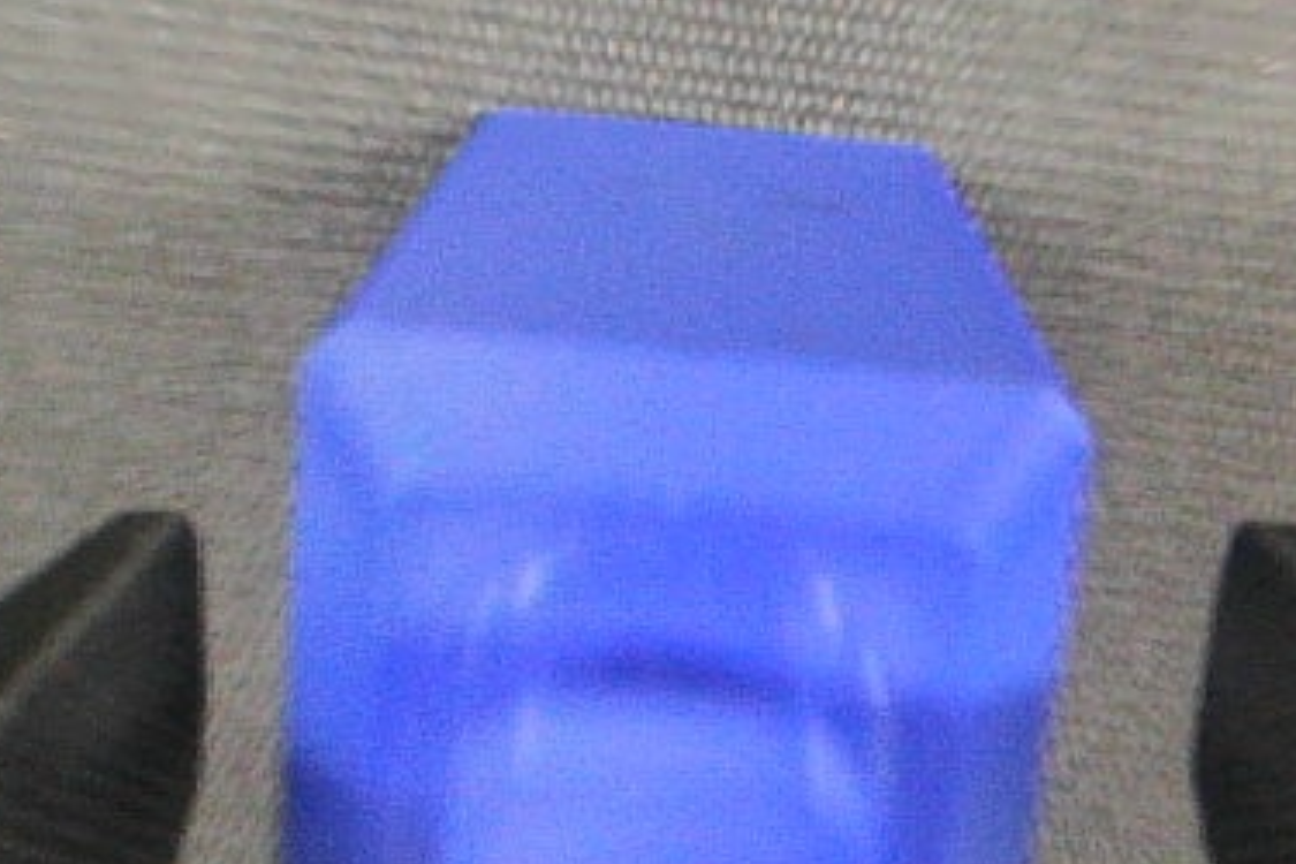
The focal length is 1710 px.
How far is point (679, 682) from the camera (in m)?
0.10
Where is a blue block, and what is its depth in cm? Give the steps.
Position in the image: (696, 444)
Edges: (290, 594), (1067, 624)
Size in pixels = sqrt((1067 - 290)^2 + (624 - 594)^2) = 778 px
Real size: about 4.7 cm
Depth = focal length * real size / size in pixels = 1710 * 4.7 / 778 = 10.3 cm
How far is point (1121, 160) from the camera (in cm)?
16.7
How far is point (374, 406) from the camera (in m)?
0.10
